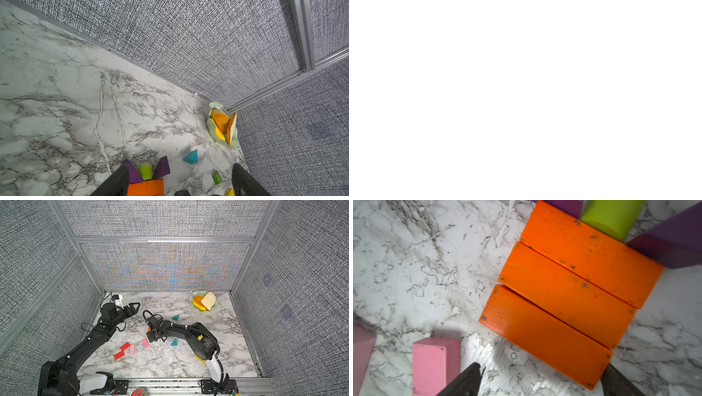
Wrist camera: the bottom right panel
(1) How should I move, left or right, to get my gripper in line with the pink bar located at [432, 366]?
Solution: Left
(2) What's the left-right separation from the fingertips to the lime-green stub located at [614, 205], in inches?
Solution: Right 1.7 in
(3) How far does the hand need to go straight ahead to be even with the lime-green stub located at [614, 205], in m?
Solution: 0.034 m
